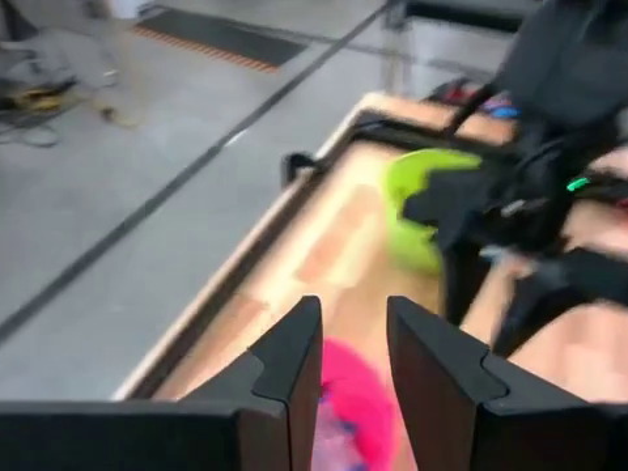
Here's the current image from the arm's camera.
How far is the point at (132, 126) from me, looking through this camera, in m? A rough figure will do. From the viewpoint of this photo, the point at (132, 126) is 2.5 m away.
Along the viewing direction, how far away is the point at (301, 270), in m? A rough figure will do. The point at (301, 270) lies at roughly 0.6 m from the camera.
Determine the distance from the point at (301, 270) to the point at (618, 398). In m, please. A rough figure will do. The vector from the point at (301, 270) to the point at (618, 398) has a length of 0.4 m.
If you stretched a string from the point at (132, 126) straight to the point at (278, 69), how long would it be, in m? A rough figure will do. The real-world distance between the point at (132, 126) and the point at (278, 69) is approximately 1.0 m.
